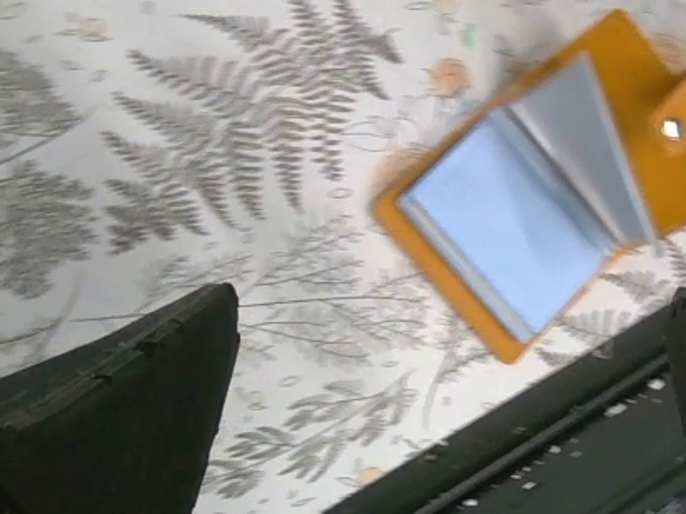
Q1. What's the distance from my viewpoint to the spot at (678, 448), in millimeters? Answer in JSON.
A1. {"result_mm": 361}

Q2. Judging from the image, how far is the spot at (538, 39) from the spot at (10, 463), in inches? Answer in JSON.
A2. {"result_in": 12.6}

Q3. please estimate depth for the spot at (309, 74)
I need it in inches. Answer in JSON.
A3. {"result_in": 13.2}

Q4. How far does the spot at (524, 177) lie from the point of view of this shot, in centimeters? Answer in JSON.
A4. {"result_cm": 33.7}

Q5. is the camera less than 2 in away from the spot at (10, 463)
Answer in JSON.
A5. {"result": false}

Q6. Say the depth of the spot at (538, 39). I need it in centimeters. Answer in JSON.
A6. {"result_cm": 34.3}

